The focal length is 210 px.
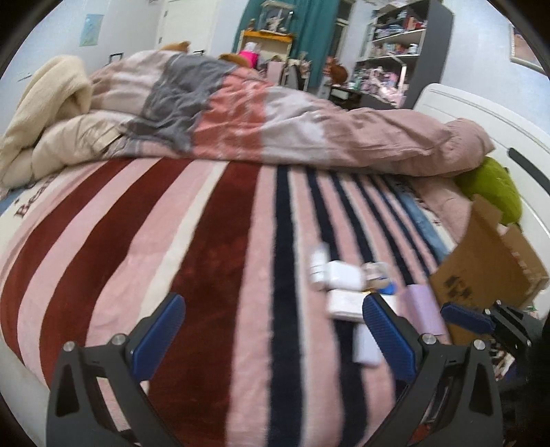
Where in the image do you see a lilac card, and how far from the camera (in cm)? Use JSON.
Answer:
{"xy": [425, 308], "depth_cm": 21.1}

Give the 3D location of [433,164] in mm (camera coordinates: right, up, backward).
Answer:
(505, 215, -499)

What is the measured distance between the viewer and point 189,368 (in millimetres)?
141

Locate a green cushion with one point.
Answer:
(492, 189)

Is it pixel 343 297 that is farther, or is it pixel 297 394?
pixel 343 297

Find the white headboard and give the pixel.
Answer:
(481,113)

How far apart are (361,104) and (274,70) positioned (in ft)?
4.441

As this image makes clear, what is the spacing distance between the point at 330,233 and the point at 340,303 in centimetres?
13.9

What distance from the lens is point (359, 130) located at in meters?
0.479

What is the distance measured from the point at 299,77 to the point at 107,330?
2.162 meters

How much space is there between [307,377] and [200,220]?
0.773 ft

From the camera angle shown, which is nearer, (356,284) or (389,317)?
(389,317)

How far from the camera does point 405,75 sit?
3.629 feet

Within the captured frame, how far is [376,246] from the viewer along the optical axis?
333 millimetres

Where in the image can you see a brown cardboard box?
[481, 275]

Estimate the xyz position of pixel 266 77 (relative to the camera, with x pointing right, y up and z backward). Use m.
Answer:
(-0.084, 1.805, -1.974)

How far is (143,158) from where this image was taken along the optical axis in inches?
14.81

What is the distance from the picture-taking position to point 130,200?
276 millimetres

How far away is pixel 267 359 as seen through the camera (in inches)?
6.52

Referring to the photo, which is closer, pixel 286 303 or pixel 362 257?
pixel 286 303

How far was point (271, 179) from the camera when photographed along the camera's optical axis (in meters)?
0.422
